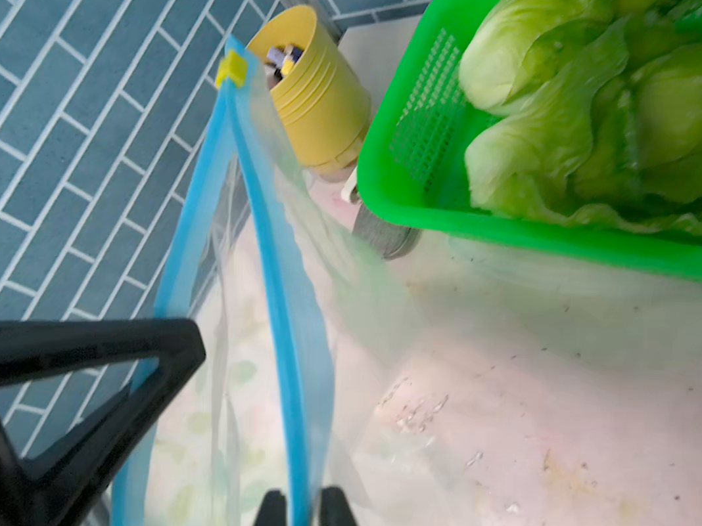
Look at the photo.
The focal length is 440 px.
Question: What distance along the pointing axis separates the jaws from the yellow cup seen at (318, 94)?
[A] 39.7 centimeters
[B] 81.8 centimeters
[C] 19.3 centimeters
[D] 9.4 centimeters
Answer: A

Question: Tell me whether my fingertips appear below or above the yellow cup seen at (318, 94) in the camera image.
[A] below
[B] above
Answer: A

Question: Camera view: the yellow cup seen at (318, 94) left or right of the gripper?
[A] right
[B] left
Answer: A

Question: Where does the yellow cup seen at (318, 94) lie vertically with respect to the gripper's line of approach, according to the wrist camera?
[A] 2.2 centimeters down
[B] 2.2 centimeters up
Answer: B

